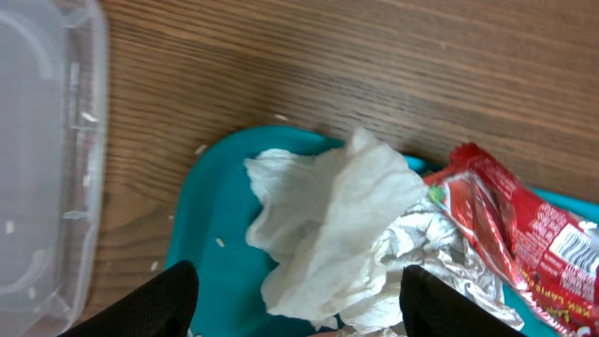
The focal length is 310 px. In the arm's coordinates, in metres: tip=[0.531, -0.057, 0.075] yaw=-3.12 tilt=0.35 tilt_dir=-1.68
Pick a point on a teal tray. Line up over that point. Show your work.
Teal tray: at (219, 209)
Going straight down, the gripper lands at: (295, 246)
Offset right in the image ≈ -0.040 m
Offset up in the image ≈ 0.004 m
Image right, in the arm's axes = (cos(yaw), sin(yaw)) = (cos(-3.12), sin(-3.12)) = (-1.000, -0.022)
Image up, in the arm's axes = (-sin(yaw), cos(yaw)) = (0.022, -1.000)
Move = offset right × image right + offset up × image up = -0.040 × (-1.000, -0.022) + 0.004 × (0.022, -1.000) = (0.040, -0.003) m
New position = tip + move = (0.531, -0.057) + (0.040, -0.003) = (0.571, -0.060) m
Length of the move = √(0.040² + (-0.003)²) = 0.040 m
Lined up already (within 0.02 m)? 0.040 ≥ 0.02, so no
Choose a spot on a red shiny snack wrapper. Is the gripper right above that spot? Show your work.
Red shiny snack wrapper: at (533, 240)
Going straight down, the gripper lands at: (295, 246)
Offset right in the image ≈ 0.128 m
Offset up in the image ≈ -0.009 m
Image right, in the arm's axes = (cos(yaw), sin(yaw)) = (cos(-3.12), sin(-3.12)) = (-1.000, -0.022)
Image up, in the arm's axes = (-sin(yaw), cos(yaw)) = (0.022, -1.000)
Move = offset right × image right + offset up × image up = 0.128 × (-1.000, -0.022) + (-0.009) × (0.022, -1.000) = (-0.128, 0.006) m
New position = tip + move = (0.531, -0.057) + (-0.128, 0.006) = (0.403, -0.051) m
Length of the move = √((-0.128)² + 0.006²) = 0.128 m
Lined up (within 0.02 m)? 0.128 ≥ 0.02, so no
